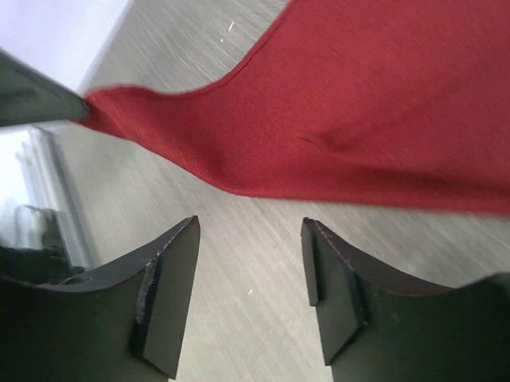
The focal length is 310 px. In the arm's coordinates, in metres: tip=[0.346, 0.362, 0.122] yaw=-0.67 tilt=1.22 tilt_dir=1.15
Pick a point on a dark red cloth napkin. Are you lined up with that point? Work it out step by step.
Dark red cloth napkin: at (363, 101)
Where the gripper would land, going straight down: (327, 246)
Offset right in the image ≈ 0.038 m
Offset up in the image ≈ 0.107 m
Image right, in the arm's axes = (cos(yaw), sin(yaw)) = (cos(-0.67), sin(-0.67)) = (0.784, -0.621)
Image up, in the arm's axes = (-sin(yaw), cos(yaw)) = (0.621, 0.784)
Move = offset right * image right + offset up * image up = 0.038 * (0.784, -0.621) + 0.107 * (0.621, 0.784) = (0.096, 0.060) m
New position = tip + move = (0.346, 0.362) + (0.096, 0.060) = (0.442, 0.422) m
Length of the move = sqrt(0.096^2 + 0.060^2) = 0.113 m
Lined up (within 0.02 m)? 0.113 >= 0.02, so no
